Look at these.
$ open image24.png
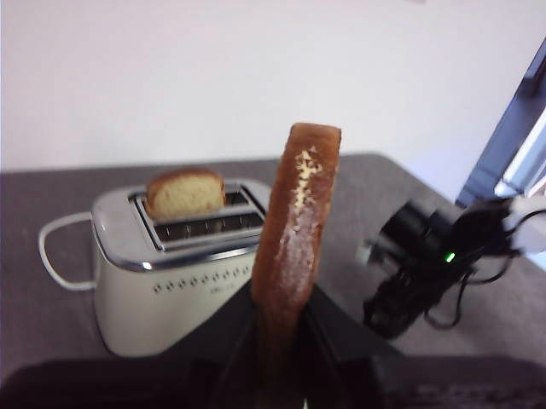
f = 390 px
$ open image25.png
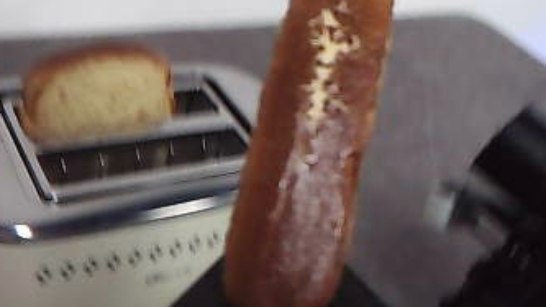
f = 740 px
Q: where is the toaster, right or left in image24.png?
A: left
